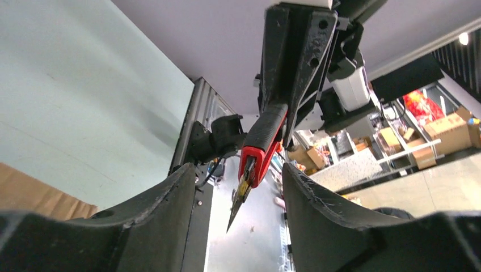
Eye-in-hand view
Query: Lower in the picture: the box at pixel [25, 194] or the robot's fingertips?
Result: the box at pixel [25, 194]
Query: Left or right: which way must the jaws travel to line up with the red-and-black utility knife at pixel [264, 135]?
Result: right
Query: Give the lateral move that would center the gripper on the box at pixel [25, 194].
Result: left: 0.190 m
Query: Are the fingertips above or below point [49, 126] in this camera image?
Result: below
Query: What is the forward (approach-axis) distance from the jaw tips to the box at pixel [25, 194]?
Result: around 0.016 m
